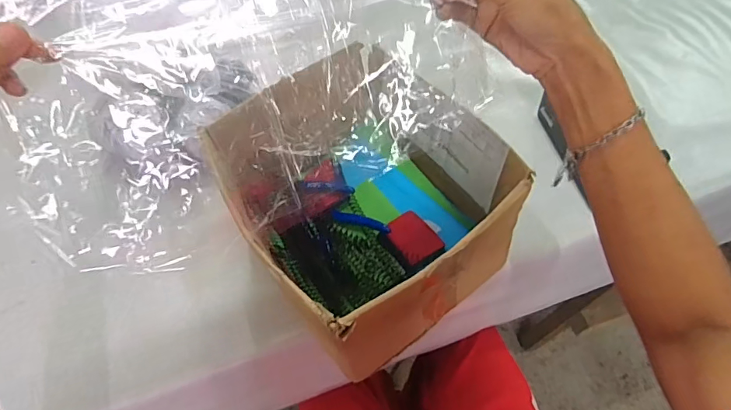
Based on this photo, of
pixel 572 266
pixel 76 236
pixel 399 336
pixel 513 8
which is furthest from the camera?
pixel 572 266

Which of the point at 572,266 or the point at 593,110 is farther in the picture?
the point at 572,266

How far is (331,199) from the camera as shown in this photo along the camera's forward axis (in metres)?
0.589

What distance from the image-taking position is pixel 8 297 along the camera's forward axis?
565 millimetres

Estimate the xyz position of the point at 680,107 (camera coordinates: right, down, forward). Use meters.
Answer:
(0.460, -0.143, 0.664)

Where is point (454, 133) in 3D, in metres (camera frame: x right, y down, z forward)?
(0.103, -0.082, 0.523)

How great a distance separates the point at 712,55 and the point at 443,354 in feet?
2.165

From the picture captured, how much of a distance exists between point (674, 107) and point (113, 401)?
82.7 centimetres

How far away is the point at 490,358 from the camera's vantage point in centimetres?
66.5

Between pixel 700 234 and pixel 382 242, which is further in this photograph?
pixel 382 242

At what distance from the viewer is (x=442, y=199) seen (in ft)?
1.907

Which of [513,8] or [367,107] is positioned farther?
[367,107]

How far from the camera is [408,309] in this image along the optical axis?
41.9cm

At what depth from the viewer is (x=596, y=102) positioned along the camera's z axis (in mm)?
324

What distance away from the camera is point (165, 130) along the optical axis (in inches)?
23.54

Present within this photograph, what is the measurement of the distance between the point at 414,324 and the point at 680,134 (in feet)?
1.602

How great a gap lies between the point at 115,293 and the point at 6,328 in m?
0.135

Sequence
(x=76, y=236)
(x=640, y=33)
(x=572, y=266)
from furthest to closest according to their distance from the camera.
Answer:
(x=640, y=33)
(x=572, y=266)
(x=76, y=236)

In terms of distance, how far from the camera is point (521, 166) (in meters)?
0.439

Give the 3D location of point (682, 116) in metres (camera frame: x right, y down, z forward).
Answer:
(0.455, -0.128, 0.652)

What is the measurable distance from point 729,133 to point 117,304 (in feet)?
2.747

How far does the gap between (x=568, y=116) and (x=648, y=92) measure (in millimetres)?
472

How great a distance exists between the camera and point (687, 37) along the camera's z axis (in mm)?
776
